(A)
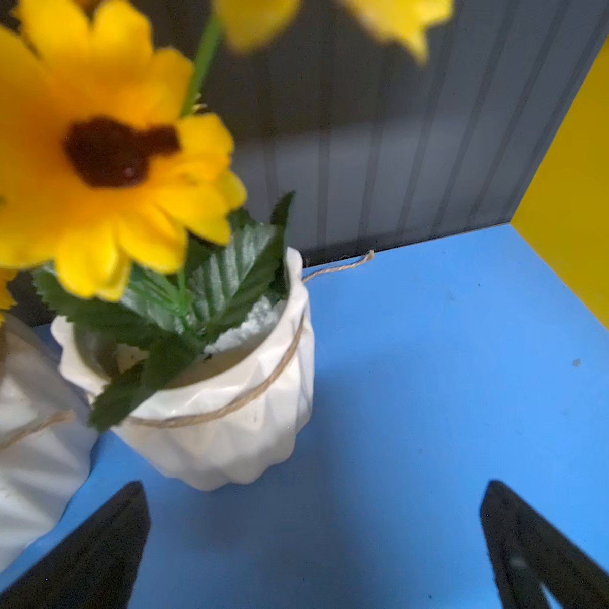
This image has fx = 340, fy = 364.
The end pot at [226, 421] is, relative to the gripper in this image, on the left.
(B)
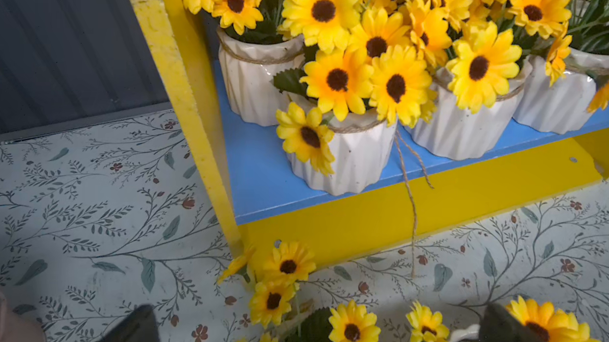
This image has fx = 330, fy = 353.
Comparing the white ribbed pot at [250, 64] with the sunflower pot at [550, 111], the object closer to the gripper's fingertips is the white ribbed pot.
